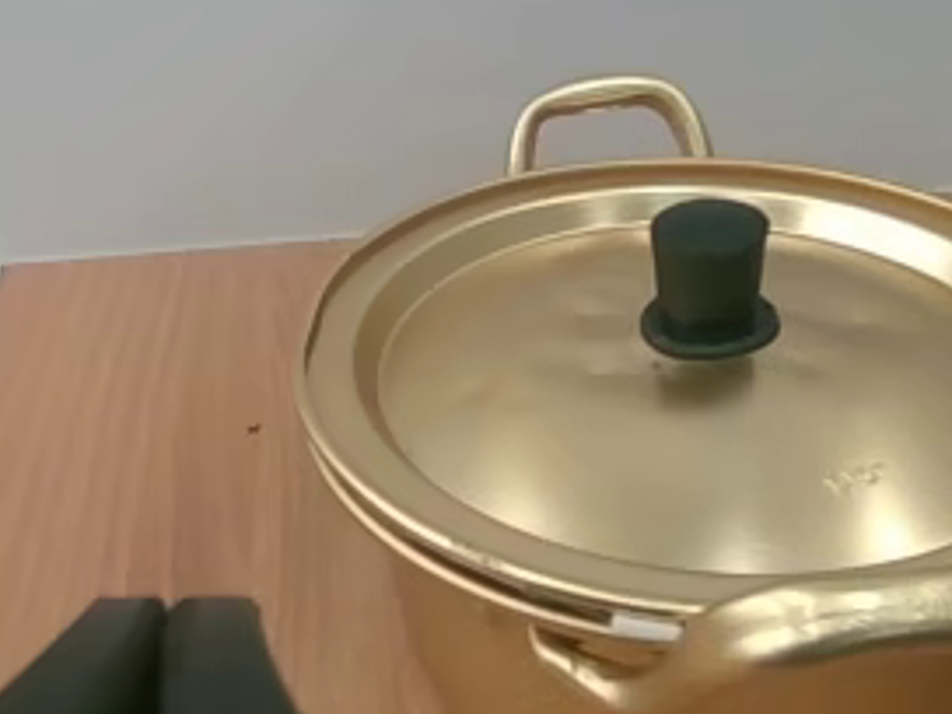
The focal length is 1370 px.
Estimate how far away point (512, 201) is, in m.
0.34
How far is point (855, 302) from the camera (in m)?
0.29
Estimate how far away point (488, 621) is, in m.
0.25
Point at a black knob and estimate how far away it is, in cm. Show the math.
Position in the image: (705, 278)
Opposite edges: (710, 197), (710, 358)
Apparent size = 358 - 197 = 161 px
Physical size ≈ 3.3 cm
Depth = focal length * physical size / apparent size = 1370 * 3.3 / 161 = 28.1 cm
